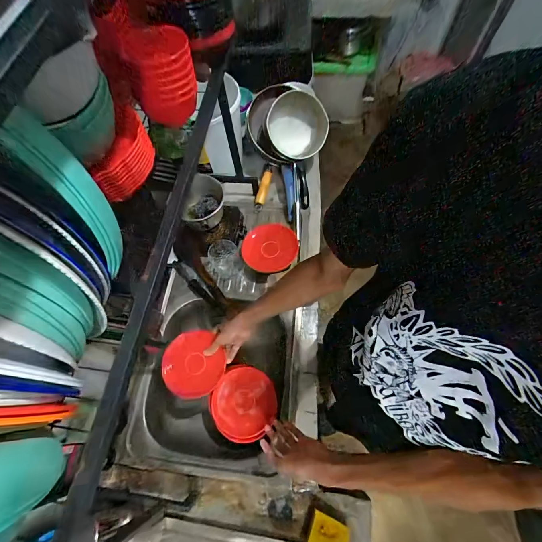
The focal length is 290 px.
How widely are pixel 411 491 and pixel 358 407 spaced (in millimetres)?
334

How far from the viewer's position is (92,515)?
1.636ft

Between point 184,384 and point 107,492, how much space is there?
235mm

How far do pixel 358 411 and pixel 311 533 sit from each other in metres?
0.271

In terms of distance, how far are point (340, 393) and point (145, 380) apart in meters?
0.497

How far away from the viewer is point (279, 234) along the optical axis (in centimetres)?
84.4

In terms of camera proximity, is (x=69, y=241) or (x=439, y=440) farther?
(x=439, y=440)

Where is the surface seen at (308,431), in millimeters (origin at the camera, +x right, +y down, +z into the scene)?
(88, 375, 667)

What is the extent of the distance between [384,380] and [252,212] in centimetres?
65.2

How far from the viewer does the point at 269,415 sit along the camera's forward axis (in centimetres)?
69.0

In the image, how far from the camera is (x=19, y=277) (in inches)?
8.52

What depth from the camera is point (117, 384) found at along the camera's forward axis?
687 mm

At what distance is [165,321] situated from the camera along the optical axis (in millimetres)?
764

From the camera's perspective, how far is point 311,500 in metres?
0.611

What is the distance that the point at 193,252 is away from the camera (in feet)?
2.688

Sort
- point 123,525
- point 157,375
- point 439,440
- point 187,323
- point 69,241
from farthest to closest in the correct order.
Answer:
point 187,323 → point 157,375 → point 123,525 → point 439,440 → point 69,241

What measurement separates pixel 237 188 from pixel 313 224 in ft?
0.882

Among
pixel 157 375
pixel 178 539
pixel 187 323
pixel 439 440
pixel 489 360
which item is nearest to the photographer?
pixel 489 360

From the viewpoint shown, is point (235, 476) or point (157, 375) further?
point (157, 375)

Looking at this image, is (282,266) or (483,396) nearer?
(483,396)

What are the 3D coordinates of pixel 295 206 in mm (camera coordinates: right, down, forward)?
(74, -202, 901)

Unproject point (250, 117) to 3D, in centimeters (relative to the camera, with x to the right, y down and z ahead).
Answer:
(-7.5, -55.0, 103.7)

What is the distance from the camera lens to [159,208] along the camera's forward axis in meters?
0.723
